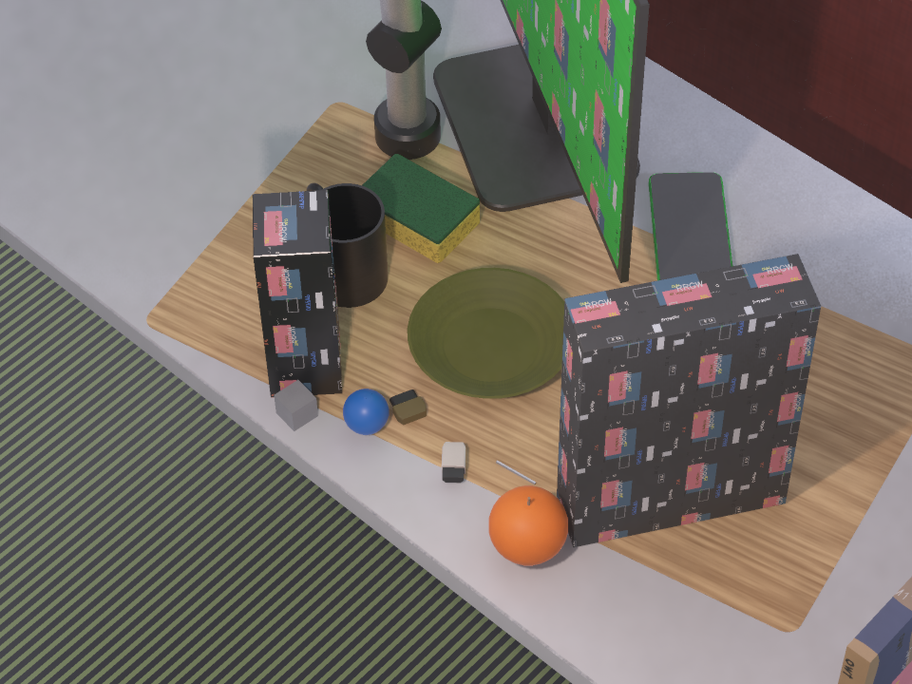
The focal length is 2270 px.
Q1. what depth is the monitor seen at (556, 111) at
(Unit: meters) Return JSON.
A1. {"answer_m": 2.23}

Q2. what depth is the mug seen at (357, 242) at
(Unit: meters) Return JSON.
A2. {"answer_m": 2.14}

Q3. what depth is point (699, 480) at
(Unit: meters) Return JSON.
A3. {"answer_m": 1.99}

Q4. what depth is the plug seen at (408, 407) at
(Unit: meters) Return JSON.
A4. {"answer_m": 2.12}

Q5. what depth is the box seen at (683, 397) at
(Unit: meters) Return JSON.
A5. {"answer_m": 1.89}

